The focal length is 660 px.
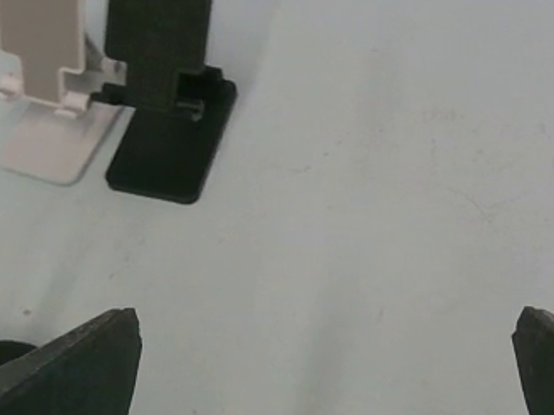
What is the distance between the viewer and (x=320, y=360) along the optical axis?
400 millimetres

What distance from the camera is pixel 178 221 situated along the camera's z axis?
460 millimetres

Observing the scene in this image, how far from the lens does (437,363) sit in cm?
39.5

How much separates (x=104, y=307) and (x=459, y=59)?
33.5cm

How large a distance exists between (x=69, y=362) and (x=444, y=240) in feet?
1.18

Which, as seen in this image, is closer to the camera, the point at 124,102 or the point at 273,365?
the point at 273,365

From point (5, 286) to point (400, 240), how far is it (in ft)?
0.86

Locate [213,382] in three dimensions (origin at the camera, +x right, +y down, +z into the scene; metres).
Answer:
(-0.038, 0.106, 0.397)

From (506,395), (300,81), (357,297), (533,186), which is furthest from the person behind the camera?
(300,81)

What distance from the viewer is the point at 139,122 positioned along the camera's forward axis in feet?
1.64

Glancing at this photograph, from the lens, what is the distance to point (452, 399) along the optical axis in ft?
1.25

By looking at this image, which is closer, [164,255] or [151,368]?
[151,368]

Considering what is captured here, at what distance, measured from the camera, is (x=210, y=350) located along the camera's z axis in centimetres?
40.8

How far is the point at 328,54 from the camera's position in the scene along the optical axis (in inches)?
21.26

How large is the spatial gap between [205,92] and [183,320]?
18.3cm

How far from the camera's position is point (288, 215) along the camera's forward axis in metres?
0.46

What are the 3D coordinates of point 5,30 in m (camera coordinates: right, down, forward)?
(-0.178, -0.116, 0.455)

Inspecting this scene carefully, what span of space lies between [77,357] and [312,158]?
1.238 ft

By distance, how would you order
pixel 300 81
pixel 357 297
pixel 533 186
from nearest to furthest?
1. pixel 357 297
2. pixel 533 186
3. pixel 300 81

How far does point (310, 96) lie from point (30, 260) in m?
0.24

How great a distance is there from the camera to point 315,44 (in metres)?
0.55

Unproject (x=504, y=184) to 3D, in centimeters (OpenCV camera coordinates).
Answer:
(16.5, -1.6, 46.4)

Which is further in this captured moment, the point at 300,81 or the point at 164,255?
the point at 300,81
